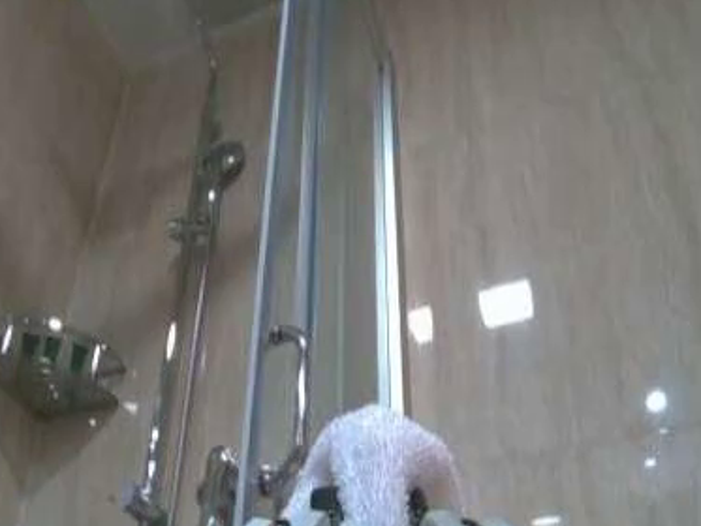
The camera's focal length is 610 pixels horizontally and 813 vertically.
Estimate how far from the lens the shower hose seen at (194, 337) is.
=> 120.4 centimetres
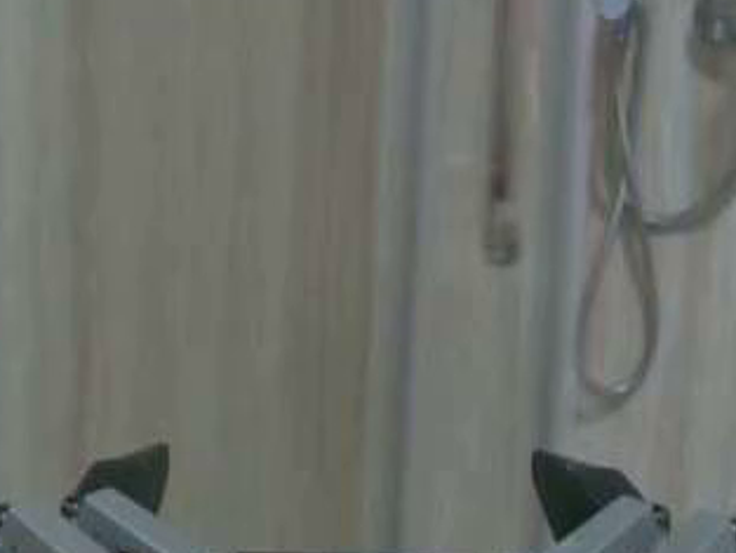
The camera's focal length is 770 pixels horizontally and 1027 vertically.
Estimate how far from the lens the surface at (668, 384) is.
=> 108.5 centimetres
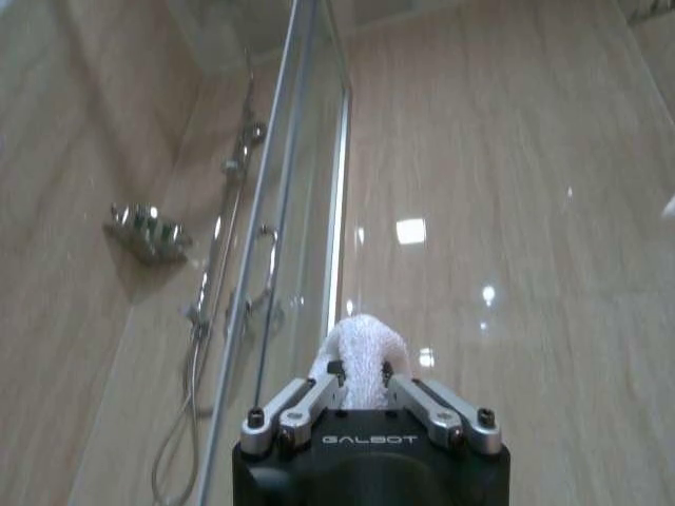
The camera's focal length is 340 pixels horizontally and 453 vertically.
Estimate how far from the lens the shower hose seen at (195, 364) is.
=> 104.6 centimetres
